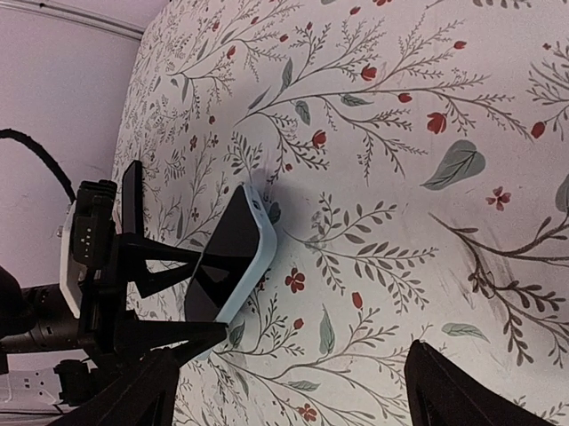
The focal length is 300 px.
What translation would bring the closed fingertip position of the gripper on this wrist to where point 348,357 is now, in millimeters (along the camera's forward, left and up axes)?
(69, -36, -34)

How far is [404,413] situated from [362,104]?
17.9cm

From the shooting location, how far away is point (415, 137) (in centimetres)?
14.5

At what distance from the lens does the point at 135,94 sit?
0.525 m

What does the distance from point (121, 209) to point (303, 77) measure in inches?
17.56

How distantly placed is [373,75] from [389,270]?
0.113 meters

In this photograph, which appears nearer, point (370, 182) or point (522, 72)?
point (522, 72)

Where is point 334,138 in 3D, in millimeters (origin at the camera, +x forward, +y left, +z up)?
(182, -30, 45)

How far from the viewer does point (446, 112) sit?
133 millimetres

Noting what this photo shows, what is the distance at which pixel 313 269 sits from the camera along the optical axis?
18.6cm

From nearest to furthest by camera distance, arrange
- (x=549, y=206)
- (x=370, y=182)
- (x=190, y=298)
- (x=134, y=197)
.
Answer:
(x=549, y=206), (x=370, y=182), (x=190, y=298), (x=134, y=197)

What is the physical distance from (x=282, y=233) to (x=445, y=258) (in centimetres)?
11.1

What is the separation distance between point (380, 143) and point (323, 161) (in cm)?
4.0

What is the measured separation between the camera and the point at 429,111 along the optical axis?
0.457 ft

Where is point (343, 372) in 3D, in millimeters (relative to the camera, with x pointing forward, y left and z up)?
(163, -35, -97)

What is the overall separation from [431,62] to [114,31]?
0.762 meters

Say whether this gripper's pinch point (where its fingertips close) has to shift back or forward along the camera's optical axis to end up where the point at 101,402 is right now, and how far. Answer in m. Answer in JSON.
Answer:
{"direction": "back", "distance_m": 0.038}

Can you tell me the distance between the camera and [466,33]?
0.401 ft

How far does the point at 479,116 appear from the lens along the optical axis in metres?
0.120

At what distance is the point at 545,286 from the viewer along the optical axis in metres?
0.094

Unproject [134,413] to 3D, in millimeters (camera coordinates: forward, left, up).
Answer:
(62, 41, -55)

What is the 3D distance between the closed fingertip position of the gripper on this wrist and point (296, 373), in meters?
0.112

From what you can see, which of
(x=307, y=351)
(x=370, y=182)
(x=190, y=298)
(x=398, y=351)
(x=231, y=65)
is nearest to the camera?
(x=398, y=351)

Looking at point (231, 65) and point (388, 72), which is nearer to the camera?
point (388, 72)

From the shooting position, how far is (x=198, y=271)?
0.800 feet

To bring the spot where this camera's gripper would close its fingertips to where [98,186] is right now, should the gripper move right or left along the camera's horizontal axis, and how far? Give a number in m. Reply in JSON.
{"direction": "left", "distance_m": 0.116}

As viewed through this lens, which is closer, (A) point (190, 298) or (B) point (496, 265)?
(B) point (496, 265)
